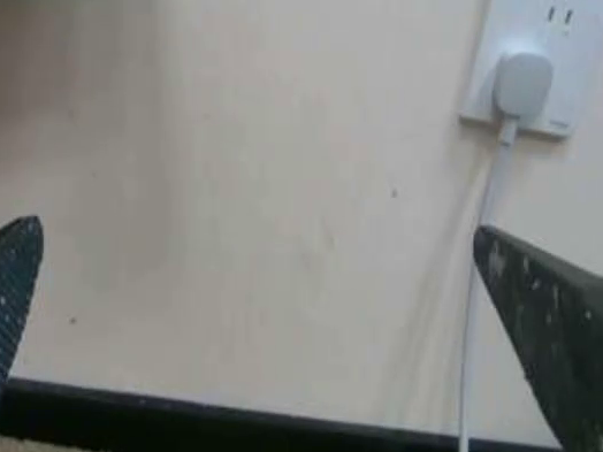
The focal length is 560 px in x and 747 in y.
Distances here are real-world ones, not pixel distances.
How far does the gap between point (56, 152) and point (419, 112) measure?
0.984ft

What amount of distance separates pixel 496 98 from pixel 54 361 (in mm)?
435

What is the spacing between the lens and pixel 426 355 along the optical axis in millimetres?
559

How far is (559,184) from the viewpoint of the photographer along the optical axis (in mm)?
507

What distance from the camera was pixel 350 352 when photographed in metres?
0.549

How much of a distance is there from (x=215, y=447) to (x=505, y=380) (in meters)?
0.288

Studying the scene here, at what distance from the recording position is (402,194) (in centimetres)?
49.6

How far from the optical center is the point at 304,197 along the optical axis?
1.599ft

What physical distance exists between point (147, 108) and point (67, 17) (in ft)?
0.266

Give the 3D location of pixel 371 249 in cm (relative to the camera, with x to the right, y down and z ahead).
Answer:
(6.0, 1.5, 51.1)

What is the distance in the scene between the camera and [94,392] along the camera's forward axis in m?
0.534

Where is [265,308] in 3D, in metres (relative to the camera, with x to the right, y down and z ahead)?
(-0.035, 0.057, 0.522)

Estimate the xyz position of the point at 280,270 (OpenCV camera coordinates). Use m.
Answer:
(-0.021, 0.030, 0.510)

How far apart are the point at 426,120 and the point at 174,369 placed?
0.288 m

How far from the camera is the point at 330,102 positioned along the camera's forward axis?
1.510 feet

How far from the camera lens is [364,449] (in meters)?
0.575

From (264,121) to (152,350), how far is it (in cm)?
20.2

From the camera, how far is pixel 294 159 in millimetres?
474
